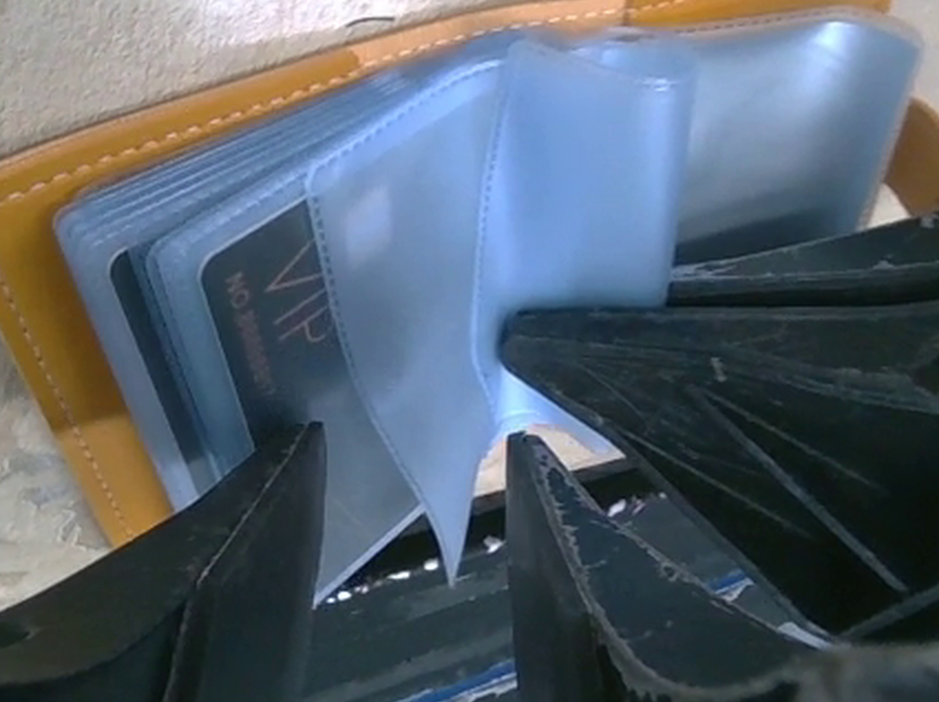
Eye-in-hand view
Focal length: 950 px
Checking alignment with the dark credit card near <264, 277>: does the arm go left or right?
=> left
fingertips to the dark credit card near <264, 277>, forward component along the approach axis only (millimeters)? Digits only.
=> 7
